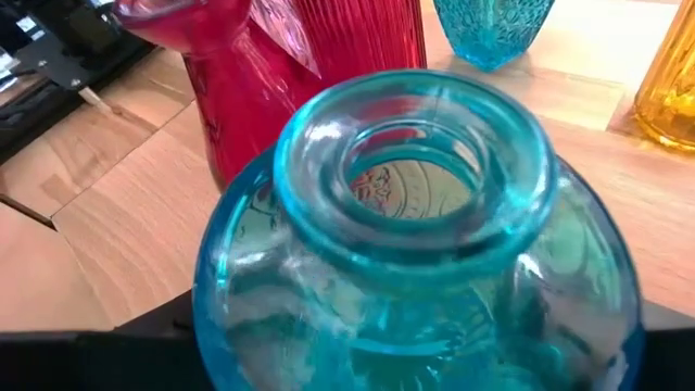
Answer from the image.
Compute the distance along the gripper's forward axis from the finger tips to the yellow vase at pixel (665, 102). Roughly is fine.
4 in in the pointing direction.
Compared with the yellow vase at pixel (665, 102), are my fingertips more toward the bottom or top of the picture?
The fingertips are nearer the bottom of the picture than the yellow vase at pixel (665, 102).
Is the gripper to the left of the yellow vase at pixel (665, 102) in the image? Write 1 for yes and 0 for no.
1
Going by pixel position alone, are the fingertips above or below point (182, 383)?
The fingertips appear above point (182, 383) in the shot.
